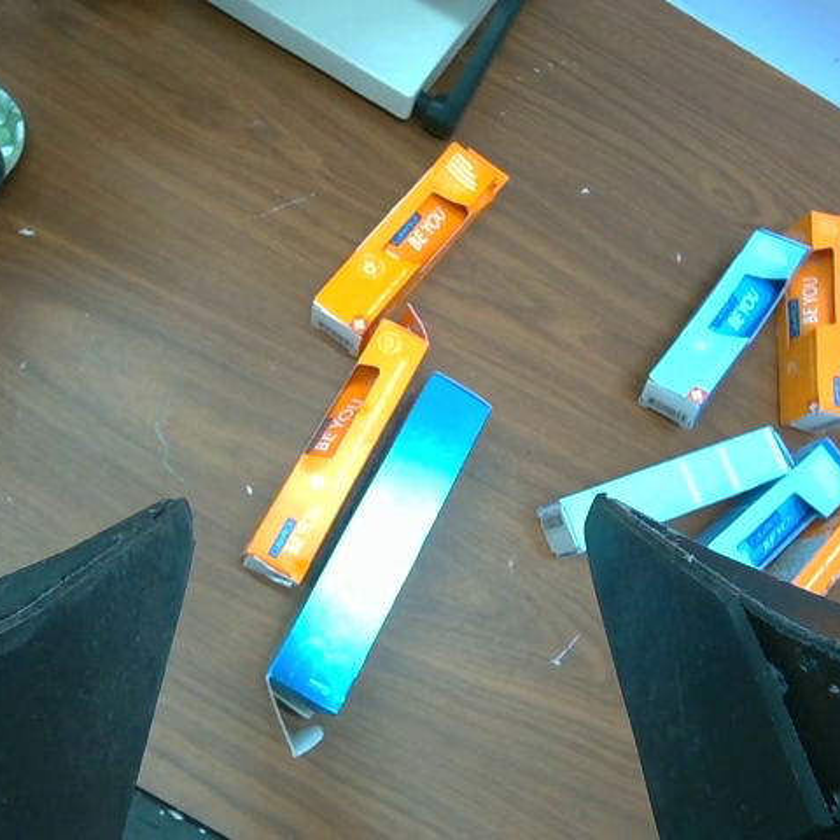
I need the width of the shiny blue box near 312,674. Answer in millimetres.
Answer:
40mm.
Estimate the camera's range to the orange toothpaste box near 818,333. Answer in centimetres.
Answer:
46.8cm.
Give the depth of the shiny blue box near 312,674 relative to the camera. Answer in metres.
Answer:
0.334m.
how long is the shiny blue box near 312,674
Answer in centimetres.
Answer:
19.3cm.
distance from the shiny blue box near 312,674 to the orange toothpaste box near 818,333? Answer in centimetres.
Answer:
40.2cm.
